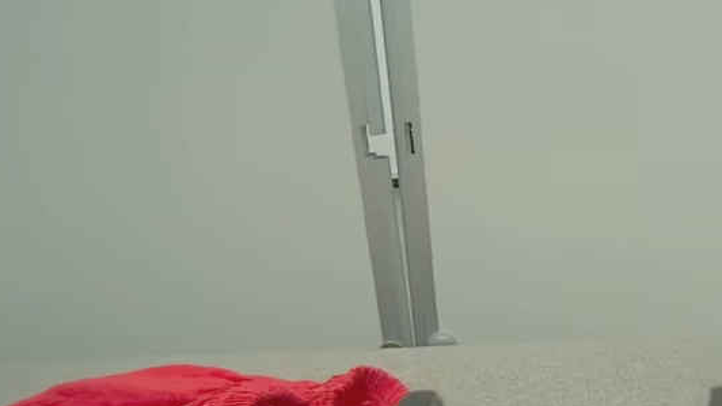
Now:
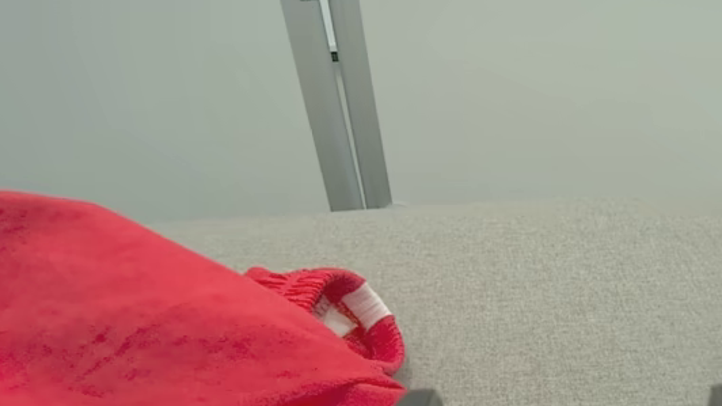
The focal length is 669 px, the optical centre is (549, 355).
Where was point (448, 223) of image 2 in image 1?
[502, 365]
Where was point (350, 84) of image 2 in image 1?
[408, 228]
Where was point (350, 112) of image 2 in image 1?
[406, 251]
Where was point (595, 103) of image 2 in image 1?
[626, 249]
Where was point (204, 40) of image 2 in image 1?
[283, 187]
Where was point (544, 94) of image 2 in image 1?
[581, 240]
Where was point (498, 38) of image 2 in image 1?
[542, 192]
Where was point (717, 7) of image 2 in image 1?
out of view
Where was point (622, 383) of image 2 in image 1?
out of view
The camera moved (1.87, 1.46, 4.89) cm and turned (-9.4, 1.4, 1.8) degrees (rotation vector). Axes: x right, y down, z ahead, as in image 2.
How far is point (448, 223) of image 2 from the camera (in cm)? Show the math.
Match in image 1: (502, 365)
Lens distortion: small
With the camera's turn undone = (502, 365) rotated by (9.4, -1.4, -1.8) degrees = (484, 256)
Shift in x = 484 - 448 = 36 px
Pixels from centre = 484 - 549 = -65 px
Depth = (focal length * move right - pixels from centre * move ahead) / shift = (669 * 1.87 - (-65) * 4.89) / 36 = (1251.03 - (-317.85)) / 36 = 1568.88 / 36 = 43.6 cm
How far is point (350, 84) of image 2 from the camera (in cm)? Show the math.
Match in image 1: (408, 228)
Lens distortion: small
With the camera's turn undone = (408, 228) rotated by (9.4, -1.4, -1.8) degrees = (378, 114)
Shift in y = 114 - 84 = 30 px
Pixels from centre = 114 - 355 = -241 px
Depth = (focal length * move down - pixels from centre * move ahead) / shift = (669 * 1.46 - (-241) * 4.89) / 30 = (976.74 - (-1178.49)) / 30 = 2155.23 / 30 = 71.8 cm
